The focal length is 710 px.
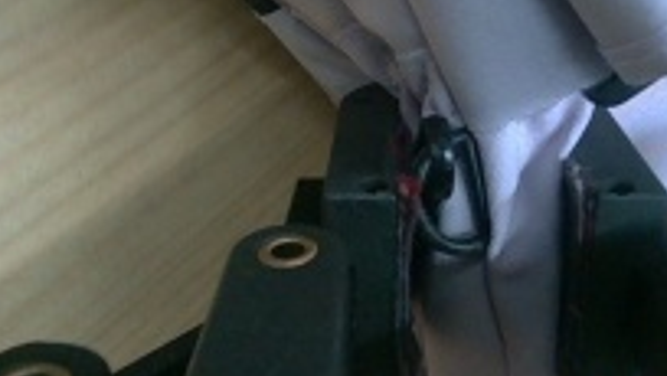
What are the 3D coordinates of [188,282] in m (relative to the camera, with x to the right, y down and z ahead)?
(-0.022, 0.014, 0.113)

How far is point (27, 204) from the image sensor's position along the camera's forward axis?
108mm

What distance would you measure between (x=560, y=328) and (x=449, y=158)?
26mm

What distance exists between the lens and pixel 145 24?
120 millimetres

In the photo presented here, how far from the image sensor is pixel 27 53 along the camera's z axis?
4.46 inches

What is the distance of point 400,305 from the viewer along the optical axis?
8.2 centimetres

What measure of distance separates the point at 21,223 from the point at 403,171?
59mm

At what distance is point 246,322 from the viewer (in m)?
0.065

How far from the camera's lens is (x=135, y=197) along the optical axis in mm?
113

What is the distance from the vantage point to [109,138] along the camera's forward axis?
4.50 inches

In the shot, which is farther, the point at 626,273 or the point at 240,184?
the point at 240,184

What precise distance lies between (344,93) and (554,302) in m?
0.044

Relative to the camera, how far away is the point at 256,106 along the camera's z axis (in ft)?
0.405

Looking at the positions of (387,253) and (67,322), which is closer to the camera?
(387,253)

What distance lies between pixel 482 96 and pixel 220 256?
2.18 inches

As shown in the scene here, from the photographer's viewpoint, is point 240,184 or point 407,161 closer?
point 407,161

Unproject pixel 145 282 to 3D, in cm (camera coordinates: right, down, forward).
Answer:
(-2.8, 1.4, 11.1)

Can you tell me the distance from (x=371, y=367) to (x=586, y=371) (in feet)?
0.085

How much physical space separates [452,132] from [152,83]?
0.058 metres

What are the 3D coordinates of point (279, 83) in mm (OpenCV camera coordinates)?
(-9, -19, 126)

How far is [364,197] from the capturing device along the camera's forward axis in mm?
77
